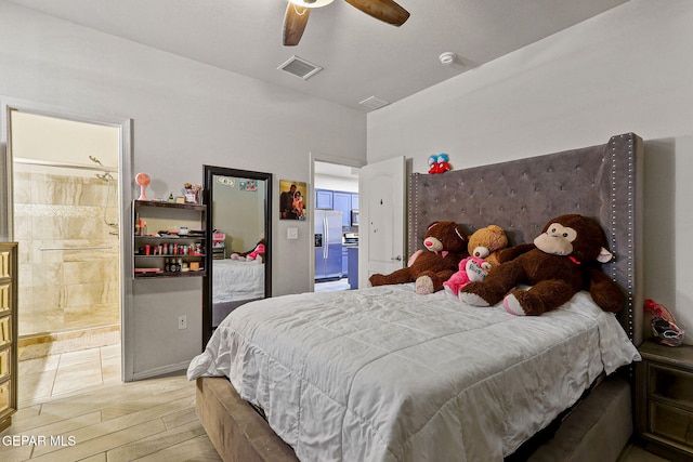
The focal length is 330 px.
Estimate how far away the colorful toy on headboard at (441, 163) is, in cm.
331.1
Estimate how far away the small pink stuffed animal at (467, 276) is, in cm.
240.0
